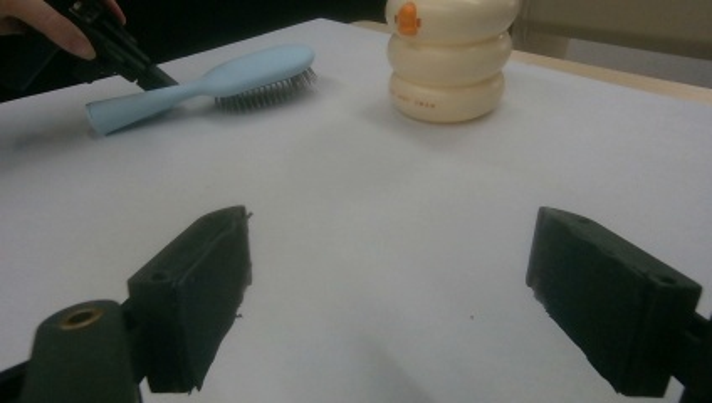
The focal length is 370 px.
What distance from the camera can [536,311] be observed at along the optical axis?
170 mm

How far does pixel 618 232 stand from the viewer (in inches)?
8.11

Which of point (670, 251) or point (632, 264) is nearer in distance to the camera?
point (632, 264)

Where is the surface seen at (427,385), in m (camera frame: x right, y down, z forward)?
(0.029, 0.074, 0.147)

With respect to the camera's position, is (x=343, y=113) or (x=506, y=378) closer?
(x=506, y=378)

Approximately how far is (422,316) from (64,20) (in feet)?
1.166

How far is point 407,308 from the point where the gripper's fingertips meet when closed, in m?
0.080

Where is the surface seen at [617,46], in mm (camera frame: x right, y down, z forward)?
(1043, -619, 1444)

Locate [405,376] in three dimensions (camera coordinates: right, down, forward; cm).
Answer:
(2.1, 7.2, 15.0)

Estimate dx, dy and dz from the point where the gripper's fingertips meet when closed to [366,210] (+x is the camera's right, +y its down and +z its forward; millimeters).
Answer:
(-2, -1, 122)

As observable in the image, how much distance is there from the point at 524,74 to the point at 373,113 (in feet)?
0.583

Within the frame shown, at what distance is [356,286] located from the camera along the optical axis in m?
0.188

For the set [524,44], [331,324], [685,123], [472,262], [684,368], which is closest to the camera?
[684,368]

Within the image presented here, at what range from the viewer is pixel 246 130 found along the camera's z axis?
1.099ft

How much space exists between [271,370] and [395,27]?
0.252 m

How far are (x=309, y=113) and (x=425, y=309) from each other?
23.7 centimetres

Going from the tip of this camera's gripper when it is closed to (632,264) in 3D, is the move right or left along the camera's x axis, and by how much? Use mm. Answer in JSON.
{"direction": "right", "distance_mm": 44}

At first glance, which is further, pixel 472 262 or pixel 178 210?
pixel 178 210

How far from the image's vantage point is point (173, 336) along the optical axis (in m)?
0.064

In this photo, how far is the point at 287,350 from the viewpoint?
163mm

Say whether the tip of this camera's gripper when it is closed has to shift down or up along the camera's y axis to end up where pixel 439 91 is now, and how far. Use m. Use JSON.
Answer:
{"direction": "up", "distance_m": 0.096}

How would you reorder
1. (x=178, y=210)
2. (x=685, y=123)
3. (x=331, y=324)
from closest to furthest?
(x=331, y=324)
(x=178, y=210)
(x=685, y=123)

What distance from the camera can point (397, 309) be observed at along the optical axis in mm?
176

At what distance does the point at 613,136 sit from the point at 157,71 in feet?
1.371

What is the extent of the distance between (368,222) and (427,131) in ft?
0.400

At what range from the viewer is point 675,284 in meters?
0.064

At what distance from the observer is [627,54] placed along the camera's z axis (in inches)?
58.20
